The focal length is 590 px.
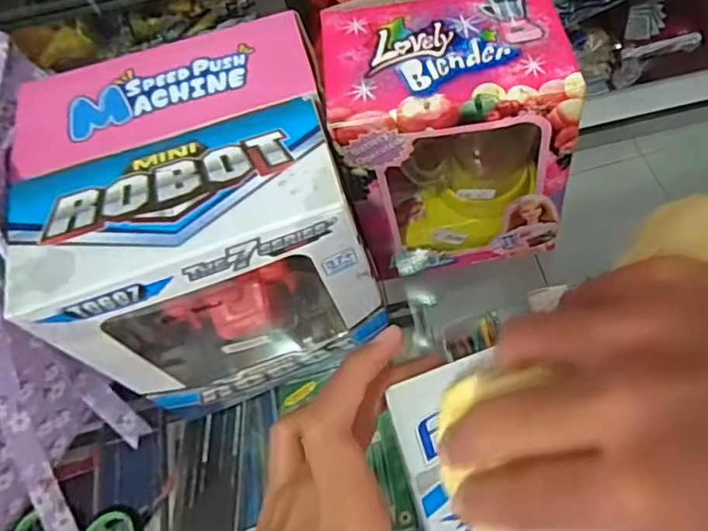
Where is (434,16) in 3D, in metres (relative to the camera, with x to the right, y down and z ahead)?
(0.038, -0.116, 0.258)

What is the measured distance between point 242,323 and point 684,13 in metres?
1.481

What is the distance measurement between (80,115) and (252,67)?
0.248 ft

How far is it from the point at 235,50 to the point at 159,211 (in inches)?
3.54

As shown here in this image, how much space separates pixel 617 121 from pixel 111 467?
515 mm

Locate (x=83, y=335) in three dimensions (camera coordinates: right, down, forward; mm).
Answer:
(-97, 23, 244)

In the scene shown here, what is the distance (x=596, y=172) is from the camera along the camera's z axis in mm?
1579

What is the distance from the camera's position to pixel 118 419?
334mm

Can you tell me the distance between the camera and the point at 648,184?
4.931ft

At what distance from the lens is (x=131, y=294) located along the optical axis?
23.1cm

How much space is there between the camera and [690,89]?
1.379 ft

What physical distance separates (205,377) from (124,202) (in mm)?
107

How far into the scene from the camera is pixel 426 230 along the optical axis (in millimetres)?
339

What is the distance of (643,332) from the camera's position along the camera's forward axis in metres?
0.144

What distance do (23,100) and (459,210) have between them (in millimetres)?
220

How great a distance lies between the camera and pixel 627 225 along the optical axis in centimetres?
157.2

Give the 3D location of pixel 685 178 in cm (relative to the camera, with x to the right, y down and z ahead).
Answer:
(107.8, -28.1, 175.6)

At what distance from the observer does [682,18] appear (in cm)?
129.8
